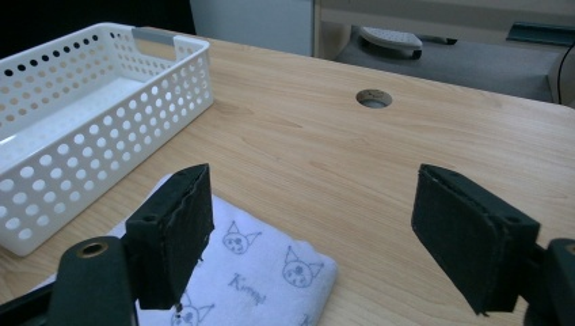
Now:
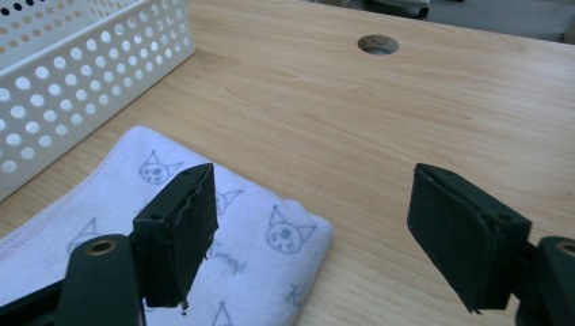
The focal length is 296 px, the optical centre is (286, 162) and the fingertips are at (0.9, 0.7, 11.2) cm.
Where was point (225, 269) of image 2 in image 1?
[249, 300]
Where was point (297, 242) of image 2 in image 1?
[308, 277]
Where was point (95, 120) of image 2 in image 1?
[128, 165]
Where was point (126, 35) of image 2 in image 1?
[159, 94]
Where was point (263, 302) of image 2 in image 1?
out of view
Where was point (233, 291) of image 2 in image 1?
[256, 319]
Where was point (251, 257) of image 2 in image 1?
[271, 290]
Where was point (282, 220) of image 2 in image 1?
[296, 259]
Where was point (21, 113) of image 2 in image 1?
[74, 163]
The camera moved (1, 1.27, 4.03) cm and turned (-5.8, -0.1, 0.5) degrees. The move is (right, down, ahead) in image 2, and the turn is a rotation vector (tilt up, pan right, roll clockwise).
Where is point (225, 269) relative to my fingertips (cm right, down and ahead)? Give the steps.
Match in image 1: (249, 300)
Lens distortion: small
With the camera's turn undone = (249, 300) rotated by (5.8, 0.1, -0.5) degrees = (252, 265)
Shift in x = 252 − 225 = 27 px
Pixels from centre = 252 − 286 = -34 px
Depth = (focal length × move right − pixels from centre × move ahead) / shift = (296 × 1 − (-34) × 4.03) / 27 = (296 − (-137.02)) / 27 = 433.02 / 27 = 16.0 cm
Right of the camera = (x − centre x) × depth / focal length = (225 − 286) × 16.0 / 296 = -3.3 cm
Down from the camera = (y − centre y) × depth / focal length = (269 − 162) × 16.0 / 296 = 5.8 cm
From the fingertips = (right, down, depth) − fingertips = (-3.3, 5.8, 16.0) − (0.9, 0.7, 11.2) = (-4.2, 5.1, 4.8) cm
Would the fingertips close on that exact spot? no
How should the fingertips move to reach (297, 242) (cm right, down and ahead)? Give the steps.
Match in image 1: (308, 277)
Lens distortion: small
With the camera's turn undone = (308, 277) rotated by (5.8, 0.1, -0.5) degrees = (309, 244)
Shift in x = 309 − 297 = 12 px
Pixels from centre = 309 − 286 = 23 px
Depth = (focal length × move right − pixels from centre × move ahead) / shift = (296 × 1 − 23 × 4.03) / 12 = (296 − 92.69) / 12 = 203.31 / 12 = 16.9 cm
Right of the camera = (x − centre x) × depth / focal length = (297 − 286) × 16.9 / 296 = 0.6 cm
Down from the camera = (y − centre y) × depth / focal length = (242 − 162) × 16.9 / 296 = 4.6 cm
From the fingertips = (right, down, depth) − fingertips = (0.6, 4.6, 16.9) − (0.9, 0.7, 11.2) = (-0.3, 3.9, 5.7) cm
Would the fingertips close on that exact spot? no
